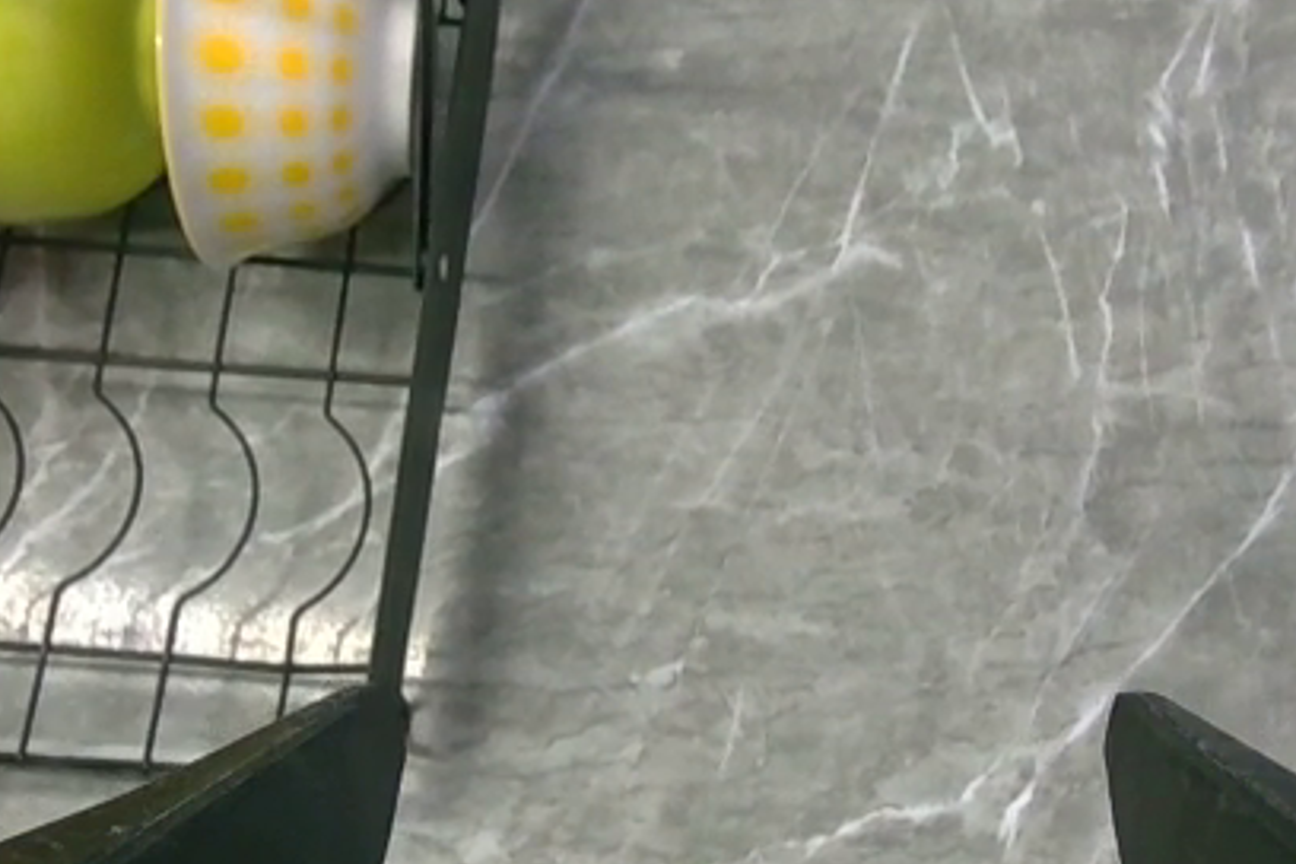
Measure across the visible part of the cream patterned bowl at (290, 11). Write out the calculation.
Real span ≈ 6.5 cm
Opposite edges: (160, 42), (414, 42)
Span in the image = 414 - 160 = 254 px
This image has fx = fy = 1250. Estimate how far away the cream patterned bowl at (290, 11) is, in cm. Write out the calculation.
Depth = focal length × real span / span in the image = 1250 × 6.5 / 254 = 32.0 cm
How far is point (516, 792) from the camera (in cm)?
39.4
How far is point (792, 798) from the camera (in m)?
0.40
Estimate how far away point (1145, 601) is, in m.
0.42
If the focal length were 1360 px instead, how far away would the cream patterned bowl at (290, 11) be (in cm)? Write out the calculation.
Depth = focal length × real span / span in the image = 1360 × 6.5 / 254 = 34.8 cm
